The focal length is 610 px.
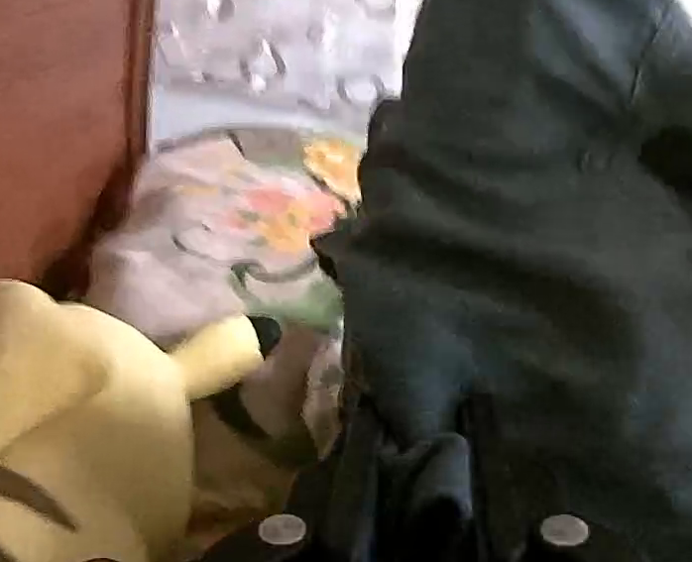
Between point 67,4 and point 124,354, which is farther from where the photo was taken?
point 67,4

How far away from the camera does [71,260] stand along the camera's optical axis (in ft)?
2.729

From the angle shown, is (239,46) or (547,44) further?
(239,46)

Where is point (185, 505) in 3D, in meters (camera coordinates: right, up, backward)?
(-0.129, -0.175, -0.449)

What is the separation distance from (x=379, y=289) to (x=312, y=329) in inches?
22.95

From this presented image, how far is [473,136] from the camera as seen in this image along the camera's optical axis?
0.461 feet

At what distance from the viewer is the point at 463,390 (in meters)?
0.117

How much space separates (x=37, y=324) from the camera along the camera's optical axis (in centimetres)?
36.4

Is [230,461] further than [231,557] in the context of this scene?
Yes

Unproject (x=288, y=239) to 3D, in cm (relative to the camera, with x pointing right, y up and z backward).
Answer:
(-8.1, 5.8, -85.5)

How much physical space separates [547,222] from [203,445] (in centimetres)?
45.6

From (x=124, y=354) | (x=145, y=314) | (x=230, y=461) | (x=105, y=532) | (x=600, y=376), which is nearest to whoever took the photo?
(x=600, y=376)

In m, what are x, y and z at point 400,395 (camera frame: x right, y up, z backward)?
(0.010, -0.021, -0.112)

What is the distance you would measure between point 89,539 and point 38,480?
0.046 meters

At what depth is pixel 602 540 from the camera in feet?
0.229

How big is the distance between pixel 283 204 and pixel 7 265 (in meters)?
0.428

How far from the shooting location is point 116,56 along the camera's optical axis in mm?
845

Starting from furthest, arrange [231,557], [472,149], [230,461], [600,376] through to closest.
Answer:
[230,461] > [472,149] > [600,376] > [231,557]

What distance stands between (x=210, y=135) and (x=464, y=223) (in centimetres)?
101.6

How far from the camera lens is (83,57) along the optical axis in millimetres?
738

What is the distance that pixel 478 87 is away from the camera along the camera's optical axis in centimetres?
14.4

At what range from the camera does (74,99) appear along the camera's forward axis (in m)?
0.745

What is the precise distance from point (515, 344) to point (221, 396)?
481mm
